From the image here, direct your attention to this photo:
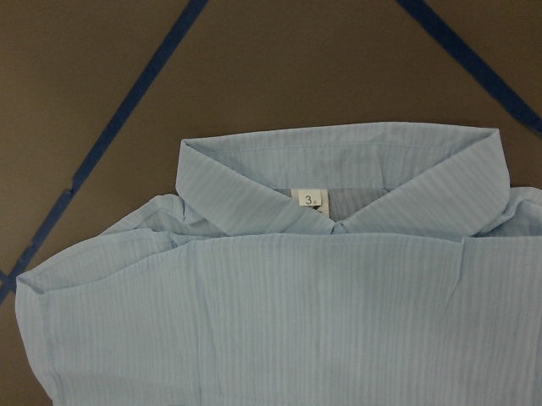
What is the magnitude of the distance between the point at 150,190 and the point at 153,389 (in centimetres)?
18.1

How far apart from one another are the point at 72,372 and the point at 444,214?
35.4 cm

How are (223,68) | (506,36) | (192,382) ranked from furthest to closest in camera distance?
(192,382) > (223,68) > (506,36)

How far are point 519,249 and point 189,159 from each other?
227 mm

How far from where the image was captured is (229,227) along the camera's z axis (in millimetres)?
290

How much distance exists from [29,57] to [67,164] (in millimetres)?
83

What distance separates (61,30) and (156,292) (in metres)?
0.21

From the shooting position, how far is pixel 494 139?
232mm

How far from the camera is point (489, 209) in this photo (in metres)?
0.24

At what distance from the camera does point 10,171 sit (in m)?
0.33

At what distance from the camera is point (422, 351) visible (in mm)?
277

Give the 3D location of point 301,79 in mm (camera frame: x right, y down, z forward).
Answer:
(19, -79, 252)

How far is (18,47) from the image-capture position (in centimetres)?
29.3

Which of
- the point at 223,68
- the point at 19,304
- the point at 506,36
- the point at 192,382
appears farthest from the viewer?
the point at 19,304

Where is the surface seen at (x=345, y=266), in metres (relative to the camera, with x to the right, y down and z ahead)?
(0.052, 0.045, 0.275)

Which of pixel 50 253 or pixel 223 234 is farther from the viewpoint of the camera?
pixel 50 253

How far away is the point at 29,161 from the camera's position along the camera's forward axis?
1.049 ft

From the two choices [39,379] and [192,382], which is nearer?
[192,382]

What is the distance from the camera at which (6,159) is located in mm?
325

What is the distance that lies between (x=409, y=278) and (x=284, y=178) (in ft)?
0.36

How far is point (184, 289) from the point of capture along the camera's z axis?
0.31 m

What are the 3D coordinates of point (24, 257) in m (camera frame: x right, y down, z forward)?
(-0.223, 0.050, 0.352)
